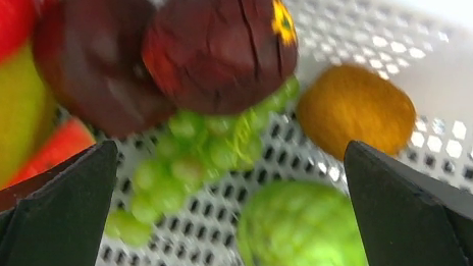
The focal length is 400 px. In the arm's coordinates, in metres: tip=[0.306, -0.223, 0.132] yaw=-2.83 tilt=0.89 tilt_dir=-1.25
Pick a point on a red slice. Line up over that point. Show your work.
Red slice: pixel (72, 137)
Going straight down, the gripper lands at: (234, 138)
Error right in the image ~ -0.084 m
Error up in the image ~ 0.003 m
Image right, in the arm's axes = (cos(yaw), sin(yaw)) = (cos(-2.83), sin(-2.83)) = (-0.952, -0.307)
Image up, in the arm's axes = (-sin(yaw), cos(yaw)) = (0.307, -0.952)
Move = error right * image right + error up * image up = -0.084 * (-0.952, -0.307) + 0.003 * (0.307, -0.952) = (0.081, 0.023) m
Goal = tip + move = (0.306, -0.223) + (0.081, 0.023) = (0.387, -0.200) m
Length of the move = sqrt(0.081**2 + 0.023**2) = 0.084 m
Already lined up (within 0.02 m)? 0.084 >= 0.02, so no
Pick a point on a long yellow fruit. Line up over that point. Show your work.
Long yellow fruit: pixel (2, 106)
Going straight down, the gripper lands at: (234, 138)
Error right in the image ~ -0.127 m
Error up in the image ~ 0.019 m
Image right, in the arm's axes = (cos(yaw), sin(yaw)) = (cos(-2.83), sin(-2.83)) = (-0.952, -0.307)
Image up, in the arm's axes = (-sin(yaw), cos(yaw)) = (0.307, -0.952)
Move = error right * image right + error up * image up = -0.127 * (-0.952, -0.307) + 0.019 * (0.307, -0.952) = (0.127, 0.021) m
Goal = tip + move = (0.306, -0.223) + (0.127, 0.021) = (0.433, -0.202) m
Length of the move = sqrt(0.127**2 + 0.021**2) = 0.129 m
Already lined up (within 0.02 m)? 0.129 >= 0.02, so no
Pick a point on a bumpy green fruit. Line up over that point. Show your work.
Bumpy green fruit: pixel (299, 243)
Going straight down, the gripper lands at: (234, 138)
Error right in the image ~ 0.031 m
Error up in the image ~ -0.049 m
Image right, in the arm's axes = (cos(yaw), sin(yaw)) = (cos(-2.83), sin(-2.83)) = (-0.952, -0.307)
Image up, in the arm's axes = (-sin(yaw), cos(yaw)) = (0.307, -0.952)
Move = error right * image right + error up * image up = 0.031 * (-0.952, -0.307) + (-0.049) * (0.307, -0.952) = (-0.045, 0.037) m
Goal = tip + move = (0.306, -0.223) + (-0.045, 0.037) = (0.261, -0.186) m
Length of the move = sqrt((-0.045)**2 + 0.037**2) = 0.058 m
Already lined up (within 0.02 m)? 0.058 >= 0.02, so no
